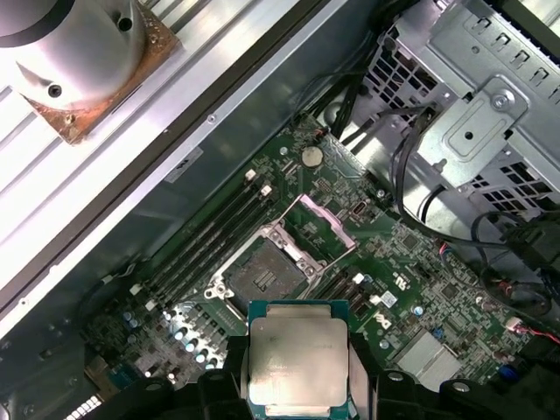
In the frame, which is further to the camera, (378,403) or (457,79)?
(457,79)

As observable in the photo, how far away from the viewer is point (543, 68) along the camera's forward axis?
25.3 cm

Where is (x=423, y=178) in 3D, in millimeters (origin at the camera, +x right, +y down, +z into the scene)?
(146, -35, 346)

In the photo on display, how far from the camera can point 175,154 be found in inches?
7.22

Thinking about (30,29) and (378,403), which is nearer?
(378,403)

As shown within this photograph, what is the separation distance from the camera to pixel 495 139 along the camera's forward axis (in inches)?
9.88

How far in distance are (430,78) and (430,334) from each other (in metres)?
0.22

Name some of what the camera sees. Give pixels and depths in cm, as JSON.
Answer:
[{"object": "cpu cover", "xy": [331, 220], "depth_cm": 32.6}]

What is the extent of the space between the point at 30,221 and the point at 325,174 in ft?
0.97

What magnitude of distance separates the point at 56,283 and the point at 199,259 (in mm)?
152

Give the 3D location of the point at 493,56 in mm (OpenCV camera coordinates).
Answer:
(160, -117, 255)

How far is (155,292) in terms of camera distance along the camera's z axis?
1.055 ft

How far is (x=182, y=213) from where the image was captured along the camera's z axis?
30.5 centimetres

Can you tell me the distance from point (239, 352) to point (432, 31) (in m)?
0.25

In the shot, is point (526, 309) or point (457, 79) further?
point (526, 309)

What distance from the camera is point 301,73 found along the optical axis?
0.793ft

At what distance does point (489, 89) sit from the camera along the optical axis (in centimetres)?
25.3

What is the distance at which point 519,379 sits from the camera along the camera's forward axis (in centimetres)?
30.0
